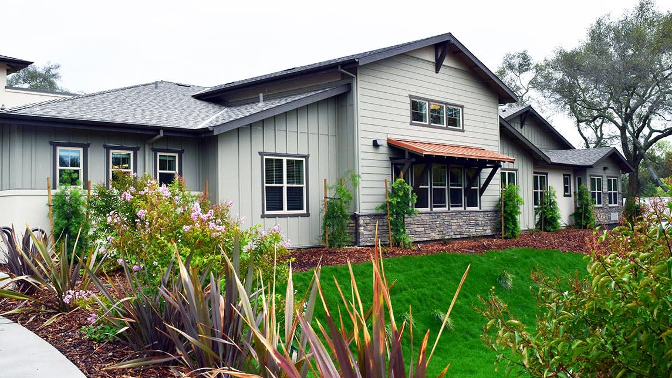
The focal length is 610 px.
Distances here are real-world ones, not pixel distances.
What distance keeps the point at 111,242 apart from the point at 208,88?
1259 centimetres

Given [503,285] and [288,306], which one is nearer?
[288,306]

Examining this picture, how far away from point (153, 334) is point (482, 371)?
4818 mm

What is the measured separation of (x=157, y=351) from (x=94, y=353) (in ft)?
1.96

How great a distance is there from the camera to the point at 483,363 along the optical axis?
8579mm

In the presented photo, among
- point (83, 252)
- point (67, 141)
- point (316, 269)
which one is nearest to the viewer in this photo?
point (316, 269)

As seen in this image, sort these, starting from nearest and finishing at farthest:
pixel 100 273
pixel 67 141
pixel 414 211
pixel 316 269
pixel 316 269 → pixel 100 273 → pixel 67 141 → pixel 414 211

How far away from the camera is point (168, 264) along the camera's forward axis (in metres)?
5.98

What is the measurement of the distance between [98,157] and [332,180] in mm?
5378

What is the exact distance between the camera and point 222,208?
24.1 ft

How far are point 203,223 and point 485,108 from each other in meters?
14.0

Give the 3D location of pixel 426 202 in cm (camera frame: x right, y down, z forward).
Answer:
(244, 37, 1657)

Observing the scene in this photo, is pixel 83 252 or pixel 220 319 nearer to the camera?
pixel 220 319

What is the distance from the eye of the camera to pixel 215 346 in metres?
4.53

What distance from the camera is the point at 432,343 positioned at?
949 cm

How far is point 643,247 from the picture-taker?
309cm

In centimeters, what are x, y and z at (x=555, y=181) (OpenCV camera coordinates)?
(830, -28, 2318)

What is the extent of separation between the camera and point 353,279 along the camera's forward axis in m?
2.72

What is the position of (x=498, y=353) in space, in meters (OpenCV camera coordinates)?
(0.91, 0.92, 3.44)

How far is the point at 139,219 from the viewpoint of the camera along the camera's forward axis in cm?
716

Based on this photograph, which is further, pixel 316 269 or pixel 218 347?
pixel 218 347

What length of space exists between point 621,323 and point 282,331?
5863mm

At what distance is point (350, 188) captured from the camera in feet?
48.2
